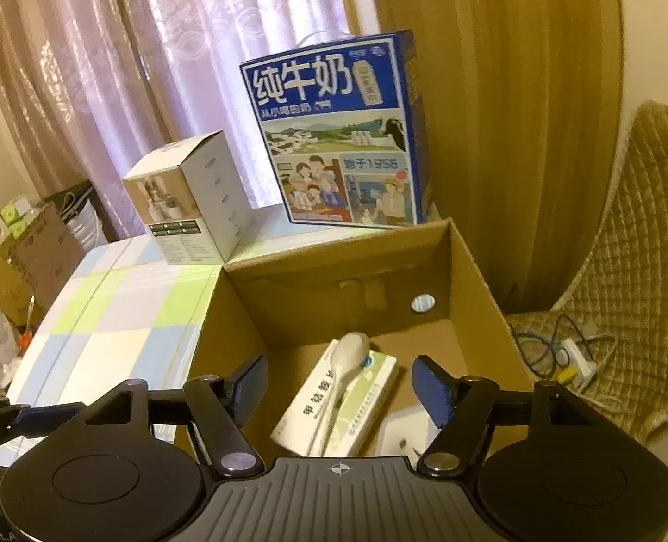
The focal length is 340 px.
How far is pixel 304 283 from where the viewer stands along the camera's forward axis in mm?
316

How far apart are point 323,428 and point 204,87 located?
4.580ft

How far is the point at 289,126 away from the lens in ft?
1.476

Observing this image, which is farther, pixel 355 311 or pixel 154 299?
pixel 154 299

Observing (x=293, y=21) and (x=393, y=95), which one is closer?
(x=393, y=95)

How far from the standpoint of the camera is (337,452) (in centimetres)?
25.6

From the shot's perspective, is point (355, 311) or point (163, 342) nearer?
point (355, 311)

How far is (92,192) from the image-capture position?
1.365 meters

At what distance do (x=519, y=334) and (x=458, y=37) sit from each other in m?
0.603

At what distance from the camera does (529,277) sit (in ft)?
2.508

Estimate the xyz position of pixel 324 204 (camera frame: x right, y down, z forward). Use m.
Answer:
(-0.014, -0.103, 0.526)

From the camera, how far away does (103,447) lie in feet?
0.164

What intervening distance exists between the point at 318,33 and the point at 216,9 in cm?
41.8

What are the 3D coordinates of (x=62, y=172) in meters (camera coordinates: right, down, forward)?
(-1.471, -0.545, 1.396)

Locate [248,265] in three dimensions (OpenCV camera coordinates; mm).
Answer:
(-75, -5, 301)

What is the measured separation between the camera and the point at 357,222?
20.57 inches

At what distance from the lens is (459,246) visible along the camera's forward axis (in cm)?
26.5

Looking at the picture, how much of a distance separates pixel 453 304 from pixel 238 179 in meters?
0.416

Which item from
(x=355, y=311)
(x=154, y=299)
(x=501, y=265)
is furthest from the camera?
(x=501, y=265)

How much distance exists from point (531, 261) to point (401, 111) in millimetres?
556

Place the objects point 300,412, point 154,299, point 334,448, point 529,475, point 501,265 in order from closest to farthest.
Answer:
point 529,475, point 334,448, point 300,412, point 154,299, point 501,265

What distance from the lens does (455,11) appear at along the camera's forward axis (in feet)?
1.338

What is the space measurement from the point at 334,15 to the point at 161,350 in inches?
49.66
